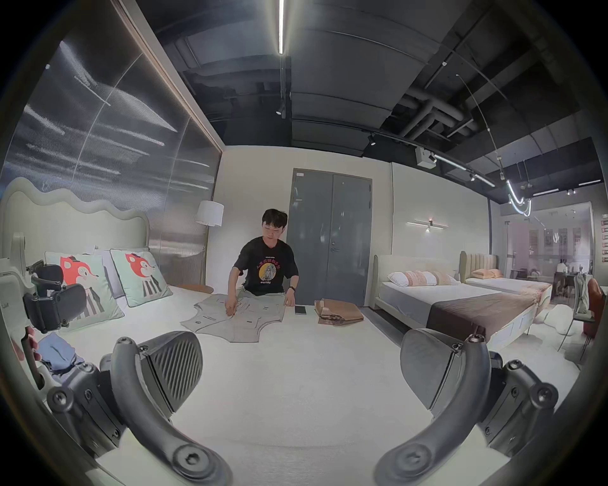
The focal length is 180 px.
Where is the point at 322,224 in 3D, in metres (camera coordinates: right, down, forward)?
(0.316, -0.322, 3.002)

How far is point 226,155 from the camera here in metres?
2.932

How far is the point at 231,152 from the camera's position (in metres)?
2.939

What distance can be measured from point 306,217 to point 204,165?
1.903 metres

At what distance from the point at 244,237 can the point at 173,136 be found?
6.180 ft

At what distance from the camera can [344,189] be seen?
303.9 cm

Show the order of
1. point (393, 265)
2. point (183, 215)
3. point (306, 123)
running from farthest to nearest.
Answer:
point (393, 265), point (306, 123), point (183, 215)

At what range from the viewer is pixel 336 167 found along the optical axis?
119.62 inches

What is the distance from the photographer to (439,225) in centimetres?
310.2

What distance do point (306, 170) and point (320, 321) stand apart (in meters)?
2.656

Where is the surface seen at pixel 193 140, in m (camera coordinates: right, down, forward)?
(-1.543, -1.459, 1.944)

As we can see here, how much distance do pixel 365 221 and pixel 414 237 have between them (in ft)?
3.565

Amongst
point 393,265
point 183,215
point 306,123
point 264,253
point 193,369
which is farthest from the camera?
point 393,265

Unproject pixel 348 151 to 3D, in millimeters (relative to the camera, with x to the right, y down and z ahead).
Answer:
(819, -1689, 2958)

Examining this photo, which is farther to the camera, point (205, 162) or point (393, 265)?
point (393, 265)

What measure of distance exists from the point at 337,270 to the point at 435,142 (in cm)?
383.6

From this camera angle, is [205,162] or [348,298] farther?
[348,298]

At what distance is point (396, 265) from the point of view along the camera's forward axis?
2.815 m

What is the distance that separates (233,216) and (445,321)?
10.571 feet

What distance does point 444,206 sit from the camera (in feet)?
10.358

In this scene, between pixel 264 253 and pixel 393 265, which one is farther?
pixel 393 265

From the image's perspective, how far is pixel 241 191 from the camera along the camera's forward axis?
2917 mm

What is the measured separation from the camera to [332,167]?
3.033 meters
